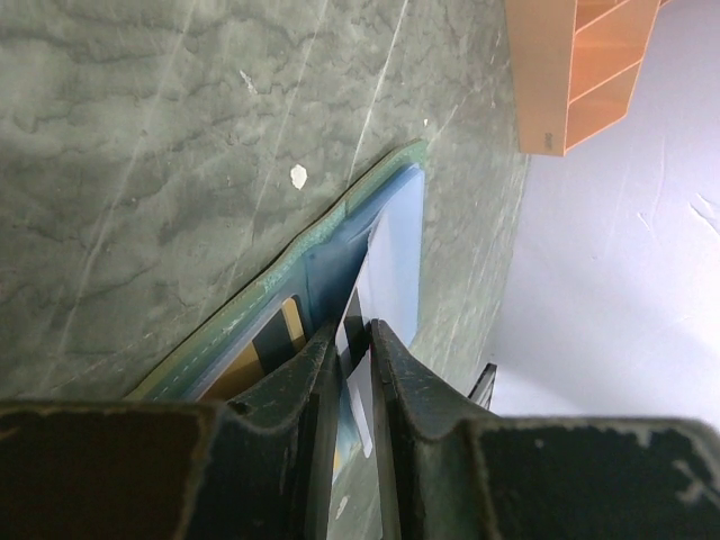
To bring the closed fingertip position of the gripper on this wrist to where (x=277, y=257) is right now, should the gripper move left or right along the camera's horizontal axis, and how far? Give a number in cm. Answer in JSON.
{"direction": "left", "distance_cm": 2.4}

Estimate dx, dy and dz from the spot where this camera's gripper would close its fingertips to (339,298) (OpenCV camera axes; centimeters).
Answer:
(-0.8, -1.0, -0.5)

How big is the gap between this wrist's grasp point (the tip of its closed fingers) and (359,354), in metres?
0.009

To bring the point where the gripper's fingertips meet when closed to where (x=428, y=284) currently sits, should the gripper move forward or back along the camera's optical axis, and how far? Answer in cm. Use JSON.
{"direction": "forward", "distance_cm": 10.4}

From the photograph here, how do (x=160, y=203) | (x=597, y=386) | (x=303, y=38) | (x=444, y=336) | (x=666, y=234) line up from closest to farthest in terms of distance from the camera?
(x=160, y=203)
(x=303, y=38)
(x=444, y=336)
(x=666, y=234)
(x=597, y=386)

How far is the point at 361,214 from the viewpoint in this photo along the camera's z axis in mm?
146

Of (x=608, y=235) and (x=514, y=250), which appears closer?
(x=608, y=235)

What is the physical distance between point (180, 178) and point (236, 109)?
2.1cm

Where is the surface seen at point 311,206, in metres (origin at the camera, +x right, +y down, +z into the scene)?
(-0.014, -0.020, 0.131)

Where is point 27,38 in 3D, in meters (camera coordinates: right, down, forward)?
(-0.046, -0.032, 0.060)

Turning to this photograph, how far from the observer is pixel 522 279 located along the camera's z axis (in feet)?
1.998

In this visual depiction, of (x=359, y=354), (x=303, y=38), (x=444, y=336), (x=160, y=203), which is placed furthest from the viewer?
(x=444, y=336)

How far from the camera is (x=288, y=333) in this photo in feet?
0.411

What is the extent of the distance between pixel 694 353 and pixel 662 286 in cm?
8.9

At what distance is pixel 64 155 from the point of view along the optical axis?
2.65 inches

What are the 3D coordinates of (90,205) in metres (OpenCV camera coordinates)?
(-0.045, -0.011, 0.073)

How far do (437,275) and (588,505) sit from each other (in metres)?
0.240

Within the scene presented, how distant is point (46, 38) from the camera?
0.204 feet

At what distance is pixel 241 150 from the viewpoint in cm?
10.0

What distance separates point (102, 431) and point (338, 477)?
17.9 centimetres

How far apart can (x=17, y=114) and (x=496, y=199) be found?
0.368 meters

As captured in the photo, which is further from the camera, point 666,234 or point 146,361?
point 666,234

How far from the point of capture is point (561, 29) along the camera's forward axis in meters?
0.280

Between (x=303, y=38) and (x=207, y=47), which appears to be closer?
(x=207, y=47)

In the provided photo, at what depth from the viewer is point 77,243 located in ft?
0.236

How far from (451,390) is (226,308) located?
0.055 metres

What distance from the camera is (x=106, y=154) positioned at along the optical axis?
0.073 metres
